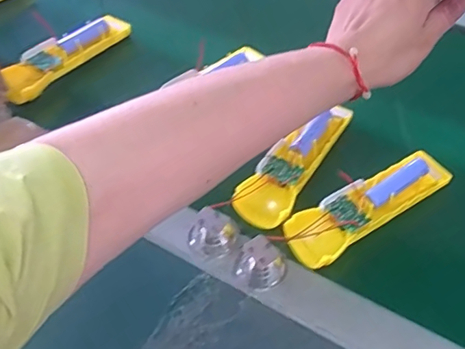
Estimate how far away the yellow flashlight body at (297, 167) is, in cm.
47.6
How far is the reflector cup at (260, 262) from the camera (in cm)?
40.8
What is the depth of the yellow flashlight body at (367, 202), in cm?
44.3
